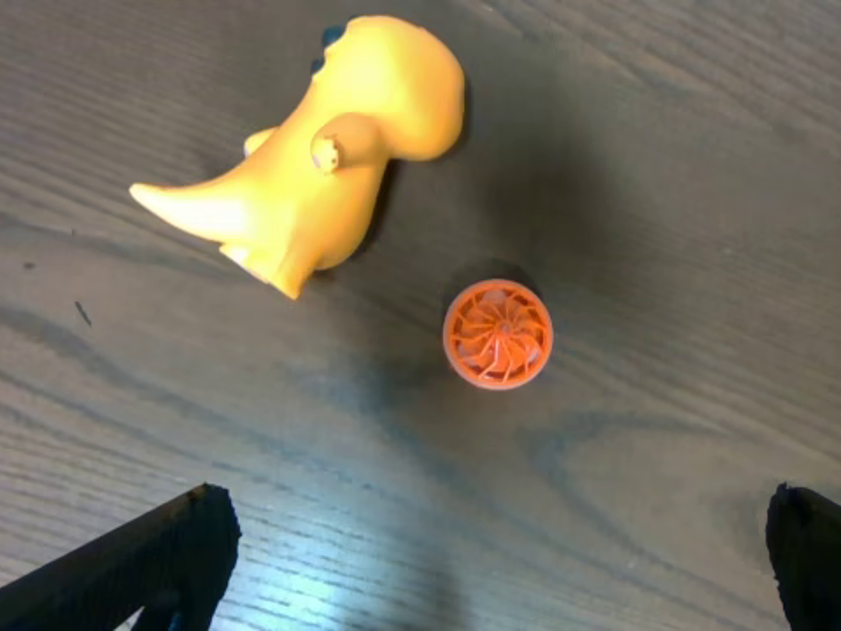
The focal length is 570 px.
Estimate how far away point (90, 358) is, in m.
0.26
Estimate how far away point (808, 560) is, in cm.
8.4
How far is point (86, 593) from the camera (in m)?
0.06
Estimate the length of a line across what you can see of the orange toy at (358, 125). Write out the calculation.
Physical span ≈ 13.2 cm
Edges: (215, 241), (451, 52)
Span in the image = sqrt((451 - 215)^2 + (241 - 52)^2) = 302 px
